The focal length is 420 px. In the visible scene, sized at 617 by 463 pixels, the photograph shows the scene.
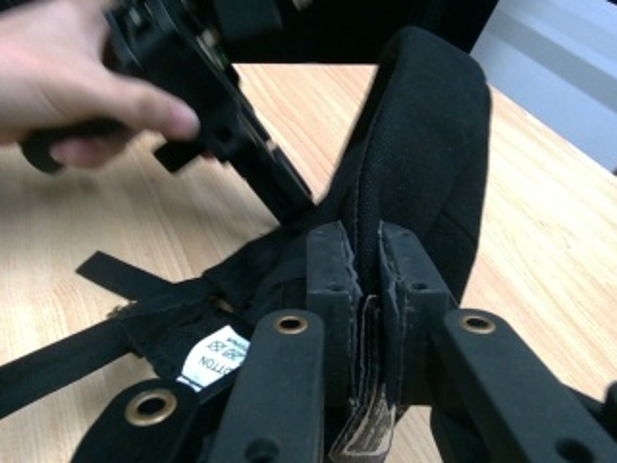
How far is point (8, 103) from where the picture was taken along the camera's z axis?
0.597ft

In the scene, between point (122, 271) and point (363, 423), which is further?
point (122, 271)

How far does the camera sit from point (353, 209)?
11.9 centimetres

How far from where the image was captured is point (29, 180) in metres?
0.263

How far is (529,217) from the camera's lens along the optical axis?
0.360 meters

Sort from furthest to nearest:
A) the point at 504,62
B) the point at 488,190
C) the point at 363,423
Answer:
the point at 504,62 → the point at 488,190 → the point at 363,423

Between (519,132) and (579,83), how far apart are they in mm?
1020

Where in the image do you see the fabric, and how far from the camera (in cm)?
(425, 124), 14.3 cm

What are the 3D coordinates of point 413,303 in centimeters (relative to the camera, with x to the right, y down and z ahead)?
(2.0, 1.4, 7.8)

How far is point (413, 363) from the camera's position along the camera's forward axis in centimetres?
8.1

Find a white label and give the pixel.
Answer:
[211,355]

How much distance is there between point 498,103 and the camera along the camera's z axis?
0.535m

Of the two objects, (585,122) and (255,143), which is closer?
(255,143)

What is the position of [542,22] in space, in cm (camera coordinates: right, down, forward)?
(73.7, -65.8, 128.5)

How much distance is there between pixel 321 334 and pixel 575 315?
0.288m

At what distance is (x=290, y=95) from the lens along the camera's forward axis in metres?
0.414

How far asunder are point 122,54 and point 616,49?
56.51 inches

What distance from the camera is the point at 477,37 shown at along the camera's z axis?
1.446 meters

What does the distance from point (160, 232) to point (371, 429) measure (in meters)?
0.198
